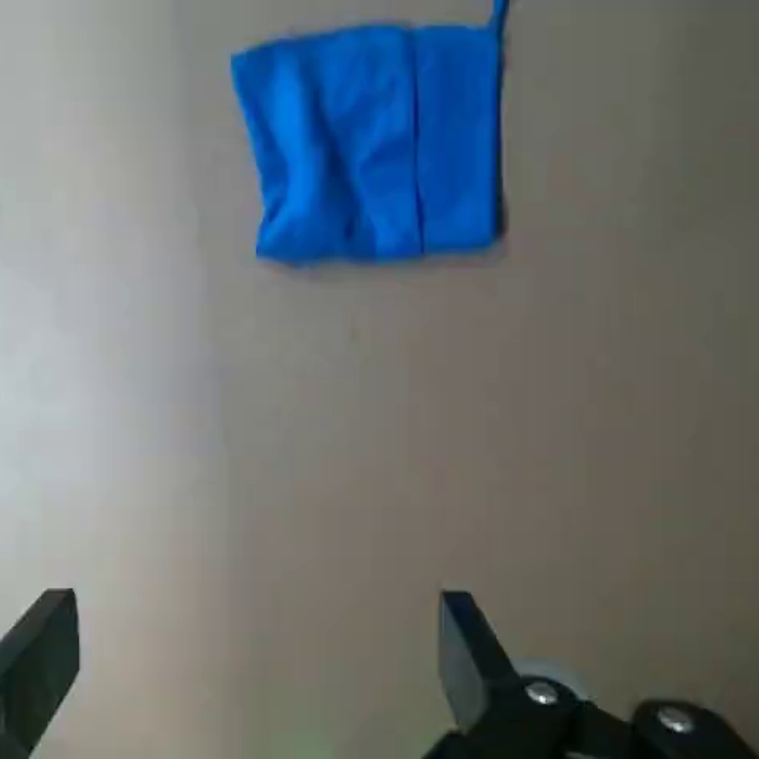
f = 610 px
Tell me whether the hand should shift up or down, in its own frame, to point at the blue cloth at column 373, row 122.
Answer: up
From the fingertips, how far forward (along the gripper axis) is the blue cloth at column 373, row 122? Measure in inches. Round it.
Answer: 11
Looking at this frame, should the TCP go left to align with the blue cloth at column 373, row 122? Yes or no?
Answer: no
